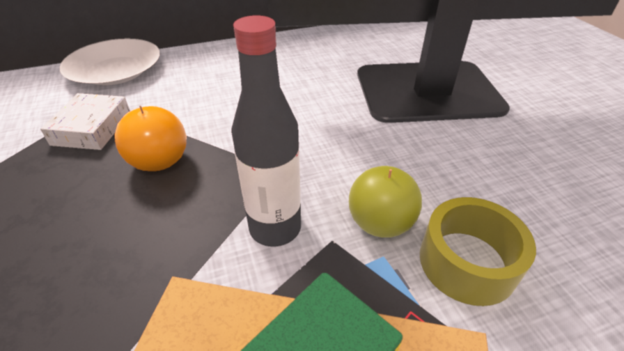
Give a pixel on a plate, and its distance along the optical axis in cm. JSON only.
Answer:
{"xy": [110, 61], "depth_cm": 71.5}

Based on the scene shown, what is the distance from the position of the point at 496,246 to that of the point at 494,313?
0.08 metres

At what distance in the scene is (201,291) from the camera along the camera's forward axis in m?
0.28

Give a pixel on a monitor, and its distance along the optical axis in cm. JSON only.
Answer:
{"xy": [439, 51], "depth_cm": 56.7}

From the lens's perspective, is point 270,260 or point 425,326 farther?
point 270,260

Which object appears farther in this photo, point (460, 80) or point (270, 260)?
point (460, 80)

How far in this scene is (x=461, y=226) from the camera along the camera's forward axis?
423 mm

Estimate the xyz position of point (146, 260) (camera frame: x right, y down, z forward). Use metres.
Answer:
(-0.174, 0.089, 0.406)

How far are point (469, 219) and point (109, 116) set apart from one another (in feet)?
1.62

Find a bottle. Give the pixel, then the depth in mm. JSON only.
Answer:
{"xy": [265, 138], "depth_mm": 320}

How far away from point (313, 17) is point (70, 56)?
0.46 metres

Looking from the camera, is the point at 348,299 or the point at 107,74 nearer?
the point at 348,299

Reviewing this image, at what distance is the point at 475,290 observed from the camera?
352mm

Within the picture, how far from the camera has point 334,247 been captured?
1.091 ft

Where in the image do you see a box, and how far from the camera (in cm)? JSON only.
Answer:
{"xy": [86, 121], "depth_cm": 53.4}

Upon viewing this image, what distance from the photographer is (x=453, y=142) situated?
550 mm

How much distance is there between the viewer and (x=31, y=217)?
1.468ft

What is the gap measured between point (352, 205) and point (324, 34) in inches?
20.60

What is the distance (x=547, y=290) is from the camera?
0.38 metres

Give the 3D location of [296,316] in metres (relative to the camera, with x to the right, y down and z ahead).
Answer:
(-0.009, 0.084, 0.228)

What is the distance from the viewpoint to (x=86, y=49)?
2.342 ft
